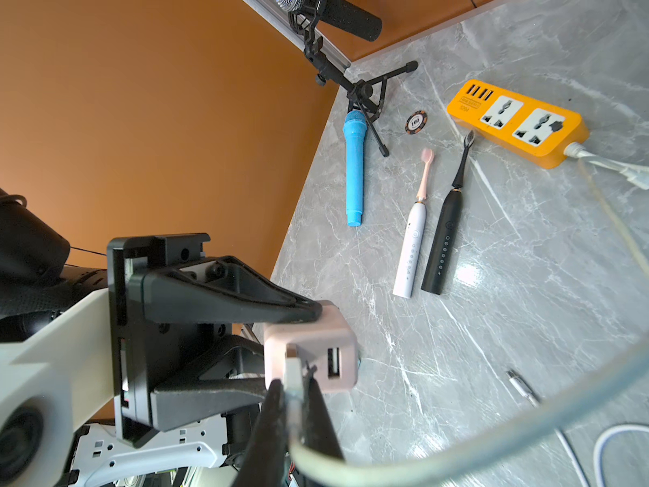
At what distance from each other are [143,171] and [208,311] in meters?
0.57

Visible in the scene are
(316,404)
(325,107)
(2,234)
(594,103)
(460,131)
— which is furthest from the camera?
(325,107)

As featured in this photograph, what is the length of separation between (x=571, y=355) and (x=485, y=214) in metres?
0.16

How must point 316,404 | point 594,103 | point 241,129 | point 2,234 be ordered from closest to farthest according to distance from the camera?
point 316,404
point 2,234
point 594,103
point 241,129

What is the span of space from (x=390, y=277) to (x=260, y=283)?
0.34 metres

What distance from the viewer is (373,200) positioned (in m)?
0.53

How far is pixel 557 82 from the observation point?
0.36 metres

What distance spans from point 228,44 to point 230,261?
623 mm

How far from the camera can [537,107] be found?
0.34 m

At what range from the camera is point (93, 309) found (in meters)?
0.12

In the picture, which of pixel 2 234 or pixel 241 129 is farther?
pixel 241 129

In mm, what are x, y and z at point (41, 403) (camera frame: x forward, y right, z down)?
(74, -86, 45)

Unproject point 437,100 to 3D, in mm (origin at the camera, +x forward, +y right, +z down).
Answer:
(479, 186, -224)

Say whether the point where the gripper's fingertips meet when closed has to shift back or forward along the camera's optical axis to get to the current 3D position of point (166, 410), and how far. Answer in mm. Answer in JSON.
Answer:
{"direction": "forward", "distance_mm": 30}

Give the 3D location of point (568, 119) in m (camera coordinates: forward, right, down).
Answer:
(0.314, 0.252, -0.121)

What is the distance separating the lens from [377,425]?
1.352ft

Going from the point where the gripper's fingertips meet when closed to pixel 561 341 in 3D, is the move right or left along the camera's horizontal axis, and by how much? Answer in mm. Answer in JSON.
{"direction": "right", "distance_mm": 240}

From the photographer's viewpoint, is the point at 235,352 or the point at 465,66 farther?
the point at 465,66

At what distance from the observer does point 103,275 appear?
0.17m

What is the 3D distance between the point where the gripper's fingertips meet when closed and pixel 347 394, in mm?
412

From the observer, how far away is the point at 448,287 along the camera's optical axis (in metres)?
0.39

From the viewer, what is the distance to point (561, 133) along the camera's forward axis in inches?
12.38

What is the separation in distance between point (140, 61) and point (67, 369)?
2.027 ft

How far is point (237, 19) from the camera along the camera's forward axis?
0.59 meters

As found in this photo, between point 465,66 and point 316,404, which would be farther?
point 465,66

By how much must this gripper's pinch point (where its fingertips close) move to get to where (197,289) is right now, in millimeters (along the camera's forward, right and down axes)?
(27, -50, -28)

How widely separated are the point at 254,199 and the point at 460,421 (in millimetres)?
588
